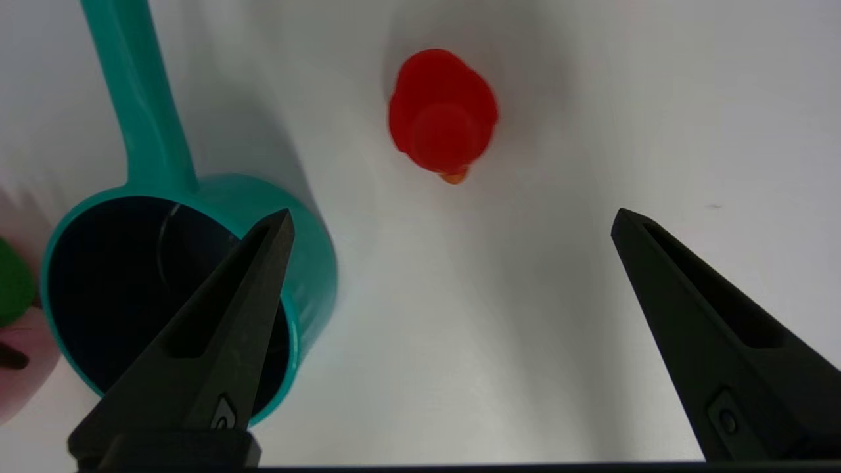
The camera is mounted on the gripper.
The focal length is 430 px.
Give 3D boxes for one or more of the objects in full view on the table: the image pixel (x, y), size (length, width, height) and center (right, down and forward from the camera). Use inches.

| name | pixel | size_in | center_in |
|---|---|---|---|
| red plastic bottle | [443, 114] | [1.8, 1.6, 1.5] | [0.4, -2.0, 7.0] |

